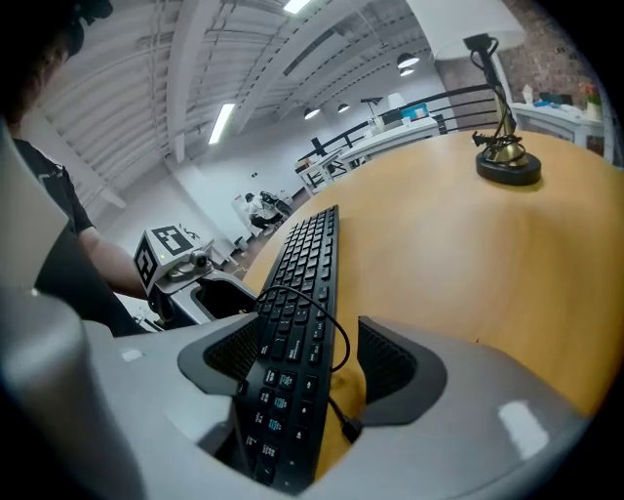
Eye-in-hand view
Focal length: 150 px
What's the camera depth reading for the keyboard near (310, 260)?
That's 0.24 m.
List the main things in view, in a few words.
Keyboard, cable, lamp, wooden table, gripper jaws, marker cube, people, background desks
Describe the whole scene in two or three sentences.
A grey gripper with dark pads reaches over a black keyboard at the edge of a light wooden table, with a lamp standing further back. A person in a dark shirt is at the left, near a white cube with black square markers. Behind them is a large, bright room with a white beamed ceiling, hanging lights, desks and someone seated in the distance.
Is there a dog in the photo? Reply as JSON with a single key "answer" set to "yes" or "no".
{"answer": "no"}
